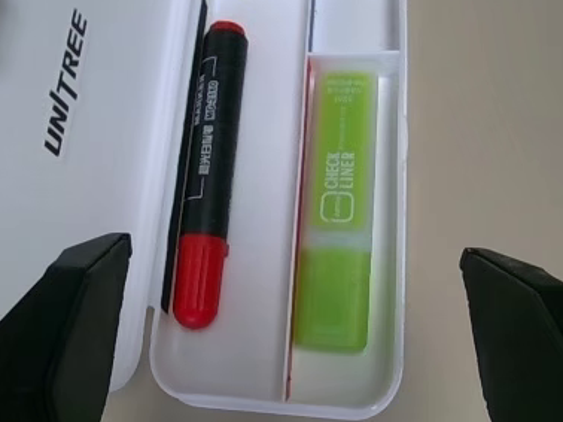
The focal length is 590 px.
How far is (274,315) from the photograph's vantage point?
0.690 feet

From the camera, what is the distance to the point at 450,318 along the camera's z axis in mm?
205

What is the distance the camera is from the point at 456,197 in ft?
0.72

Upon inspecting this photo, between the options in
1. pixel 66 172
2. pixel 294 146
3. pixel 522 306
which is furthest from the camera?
pixel 294 146

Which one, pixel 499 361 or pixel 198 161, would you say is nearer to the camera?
pixel 499 361

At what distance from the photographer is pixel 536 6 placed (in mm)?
245

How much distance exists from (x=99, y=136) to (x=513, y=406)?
0.523 ft

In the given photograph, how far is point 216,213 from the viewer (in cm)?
21.5

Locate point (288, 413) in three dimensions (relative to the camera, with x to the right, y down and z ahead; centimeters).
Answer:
(0.2, 6.9, 19.6)

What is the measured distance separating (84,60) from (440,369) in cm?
16.2

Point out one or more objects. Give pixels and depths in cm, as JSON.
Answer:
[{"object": "red cap", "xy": [201, 282], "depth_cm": 20.7}, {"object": "lime-green plastic highlighter", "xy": [338, 222], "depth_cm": 20.8}]

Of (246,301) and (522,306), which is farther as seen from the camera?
(246,301)

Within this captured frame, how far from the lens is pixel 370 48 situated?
0.24 meters

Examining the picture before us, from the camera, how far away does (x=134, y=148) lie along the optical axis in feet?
0.72

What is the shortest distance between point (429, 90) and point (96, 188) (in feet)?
0.44

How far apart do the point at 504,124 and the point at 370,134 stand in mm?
52

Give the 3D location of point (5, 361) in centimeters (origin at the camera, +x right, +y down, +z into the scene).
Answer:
(-3.8, 2.1, 7.9)

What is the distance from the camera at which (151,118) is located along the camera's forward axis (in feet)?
0.75
